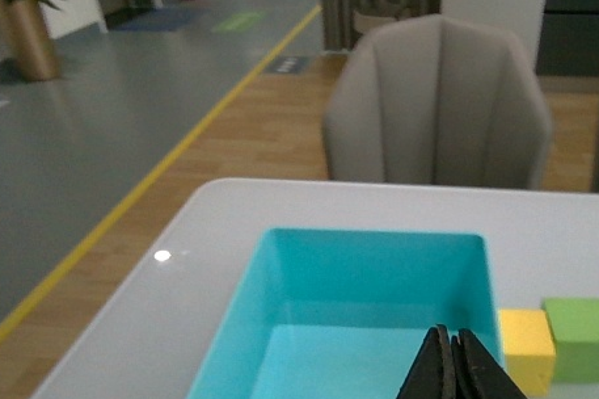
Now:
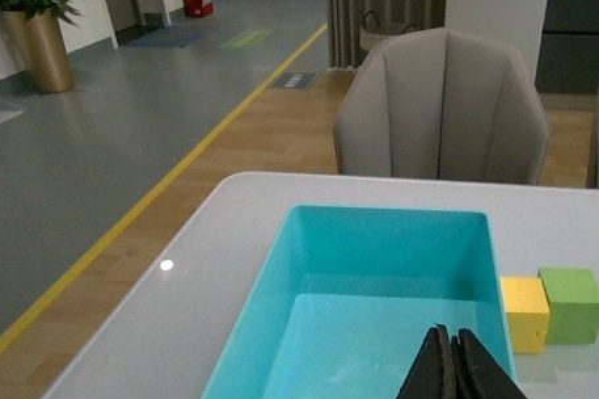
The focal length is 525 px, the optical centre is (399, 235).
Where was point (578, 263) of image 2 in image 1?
[586, 282]
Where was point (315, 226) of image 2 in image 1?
[293, 251]
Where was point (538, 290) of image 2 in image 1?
[541, 326]
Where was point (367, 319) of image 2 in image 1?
[351, 355]
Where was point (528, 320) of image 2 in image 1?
[531, 362]
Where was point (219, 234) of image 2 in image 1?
[192, 252]
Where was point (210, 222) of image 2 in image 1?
[183, 237]
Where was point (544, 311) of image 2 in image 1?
[549, 353]
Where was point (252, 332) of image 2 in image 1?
[214, 388]
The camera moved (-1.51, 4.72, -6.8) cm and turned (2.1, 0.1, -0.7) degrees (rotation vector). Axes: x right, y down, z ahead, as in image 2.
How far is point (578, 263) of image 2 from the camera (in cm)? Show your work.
In image 1: (586, 282)
Lens distortion: small
Corrected for the turn = (586, 282) rotated by (-2.1, -0.1, 0.7) degrees = (585, 304)
Shift in y = 304 - 263 = 41 px
Pixels from centre = 304 - 235 = 69 px
Depth = (focal length * move down - pixels from centre * move ahead) / shift = (525 * 4.72 - 69 * (-6.8)) / 41 = (2478 - (-469.2)) / 41 = 2947.2 / 41 = 71.9 cm
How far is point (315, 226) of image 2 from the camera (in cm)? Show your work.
In image 1: (293, 251)
Lens distortion: small
Corrected for the turn = (293, 251) rotated by (-2.1, -0.1, 0.7) degrees = (292, 269)
Shift in y = 269 - 226 = 43 px
Pixels from centre = 269 - 235 = 34 px
Depth = (focal length * move down - pixels from centre * move ahead) / shift = (525 * 4.72 - 34 * (-6.8)) / 43 = (2478 - (-231.2)) / 43 = 2709.2 / 43 = 63.0 cm
